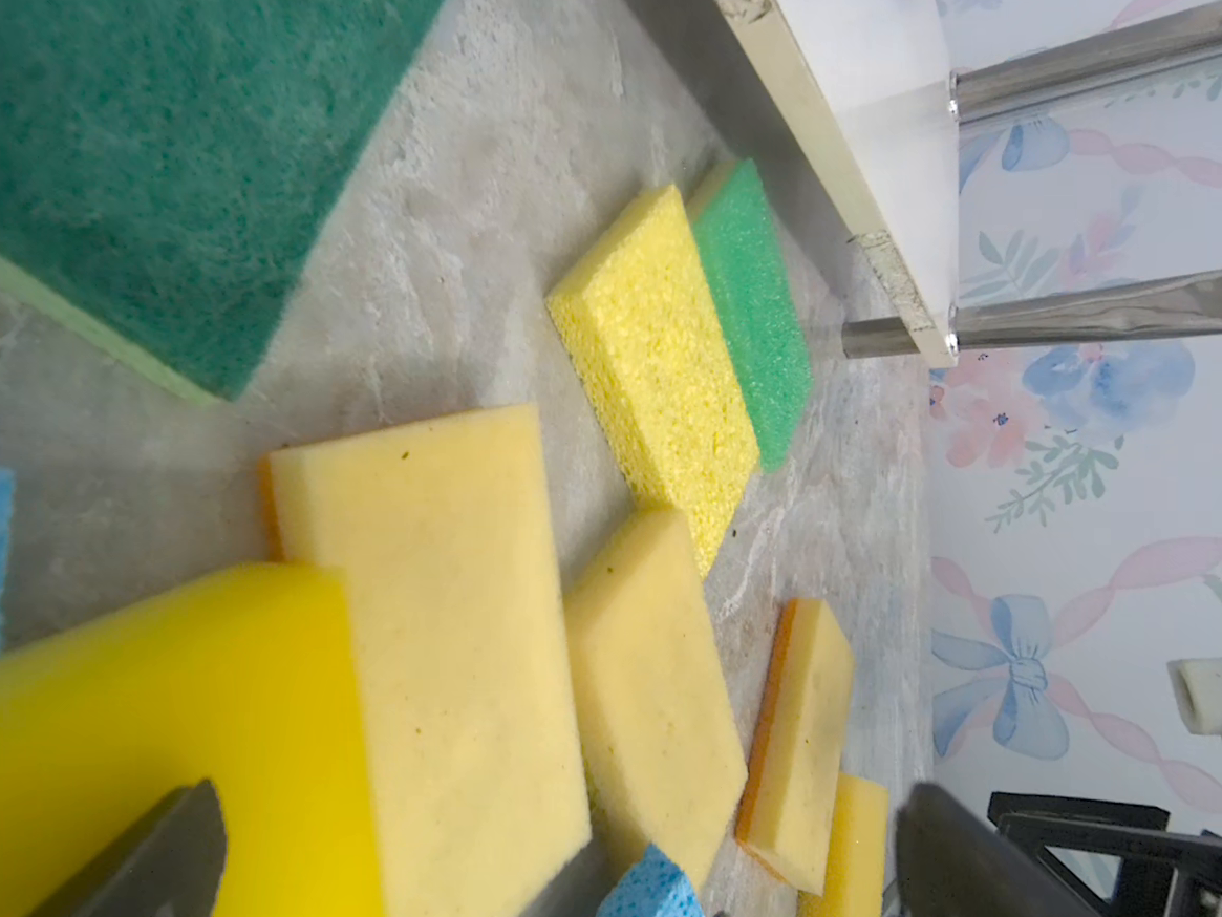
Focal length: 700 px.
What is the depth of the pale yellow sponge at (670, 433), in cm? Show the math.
Real size ~ 12.8 cm
Edge pixels: (608, 231), (712, 565)
Apparent size = sqrt((712 - 608)**2 + (565 - 231)**2) = 350 px
Depth = focal length * real size / apparent size = 700 * 12.8 / 350 = 25.6 cm
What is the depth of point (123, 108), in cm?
11.0
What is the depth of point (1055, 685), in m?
0.680
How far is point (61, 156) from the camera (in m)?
0.103
